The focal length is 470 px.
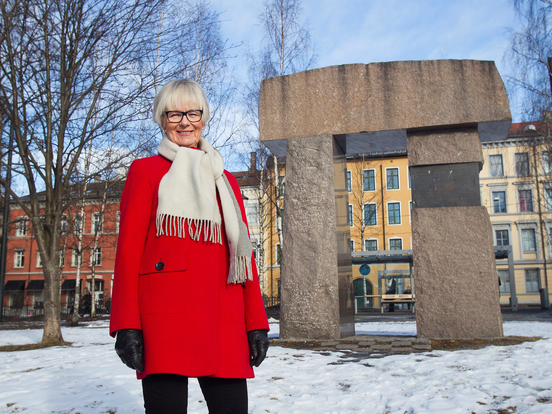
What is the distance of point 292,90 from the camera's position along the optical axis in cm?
686

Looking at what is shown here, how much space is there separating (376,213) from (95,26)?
30.9 metres

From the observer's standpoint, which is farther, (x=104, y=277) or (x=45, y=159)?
(x=104, y=277)

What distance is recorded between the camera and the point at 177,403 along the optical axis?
69.0 inches

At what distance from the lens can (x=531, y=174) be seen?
3183 centimetres

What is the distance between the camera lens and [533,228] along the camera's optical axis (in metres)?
37.6

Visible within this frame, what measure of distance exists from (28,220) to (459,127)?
7.96 meters

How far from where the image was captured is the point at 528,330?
873 cm

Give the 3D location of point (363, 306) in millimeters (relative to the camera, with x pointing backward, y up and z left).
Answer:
(-28066, -5927, -5197)

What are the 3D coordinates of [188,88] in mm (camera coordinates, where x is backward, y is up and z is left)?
(-2171, 542, 399)

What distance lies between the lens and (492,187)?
39.1m

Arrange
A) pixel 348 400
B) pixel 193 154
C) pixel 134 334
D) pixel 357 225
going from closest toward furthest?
1. pixel 134 334
2. pixel 193 154
3. pixel 348 400
4. pixel 357 225

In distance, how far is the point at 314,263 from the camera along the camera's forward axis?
20.8 ft

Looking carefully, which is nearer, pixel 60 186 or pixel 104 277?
pixel 60 186

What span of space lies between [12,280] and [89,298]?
21.2 metres

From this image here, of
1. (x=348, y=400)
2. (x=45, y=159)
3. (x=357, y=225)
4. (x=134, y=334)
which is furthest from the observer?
(x=357, y=225)

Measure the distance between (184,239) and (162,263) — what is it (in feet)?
0.46

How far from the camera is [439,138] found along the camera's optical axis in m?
6.59

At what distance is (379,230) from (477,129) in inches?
1226

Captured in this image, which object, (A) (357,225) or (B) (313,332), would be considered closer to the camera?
(B) (313,332)

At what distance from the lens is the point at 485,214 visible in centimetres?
623

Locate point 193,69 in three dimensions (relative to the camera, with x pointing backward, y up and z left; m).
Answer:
(-10.66, 3.09, 1.84)

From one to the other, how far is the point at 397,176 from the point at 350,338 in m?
32.7
